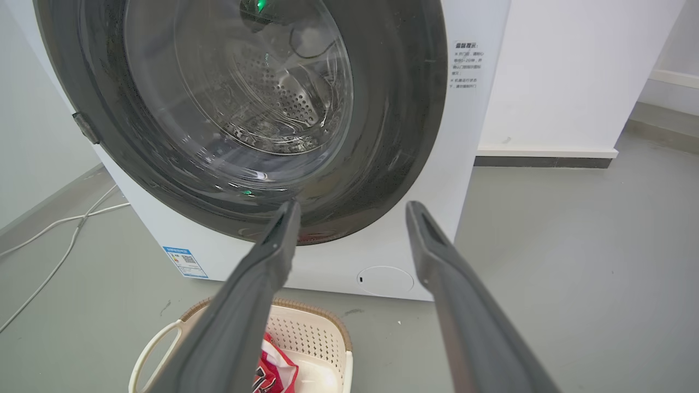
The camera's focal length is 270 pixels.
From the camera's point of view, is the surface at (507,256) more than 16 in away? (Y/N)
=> Y
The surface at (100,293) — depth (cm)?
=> Looks like 70.6 cm.
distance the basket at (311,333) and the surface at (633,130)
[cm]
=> About 155.0 cm, straight-line.
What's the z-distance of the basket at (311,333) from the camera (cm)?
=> About 49.0 cm.
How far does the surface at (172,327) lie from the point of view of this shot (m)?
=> Roughly 0.439 m.
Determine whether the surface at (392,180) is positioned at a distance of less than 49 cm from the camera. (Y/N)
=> Y
